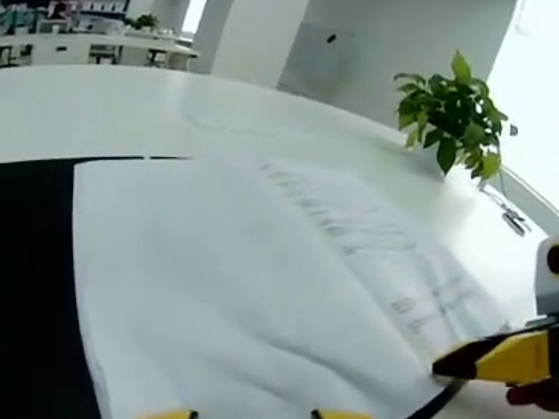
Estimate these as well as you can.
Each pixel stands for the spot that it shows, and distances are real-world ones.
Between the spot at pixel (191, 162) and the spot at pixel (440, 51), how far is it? 2820mm
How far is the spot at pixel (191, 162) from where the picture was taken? 319mm
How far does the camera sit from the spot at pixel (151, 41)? 2314mm
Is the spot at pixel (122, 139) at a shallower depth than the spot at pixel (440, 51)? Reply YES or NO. YES
